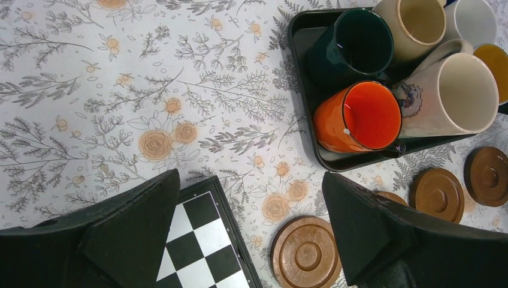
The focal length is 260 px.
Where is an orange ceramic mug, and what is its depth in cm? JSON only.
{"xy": [357, 117], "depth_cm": 39.0}
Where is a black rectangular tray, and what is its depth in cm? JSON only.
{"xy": [311, 22], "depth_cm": 39.3}
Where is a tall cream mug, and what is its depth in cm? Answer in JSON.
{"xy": [447, 95], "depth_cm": 33.1}
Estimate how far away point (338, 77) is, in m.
0.344
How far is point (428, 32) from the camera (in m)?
0.369
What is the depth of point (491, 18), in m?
0.390
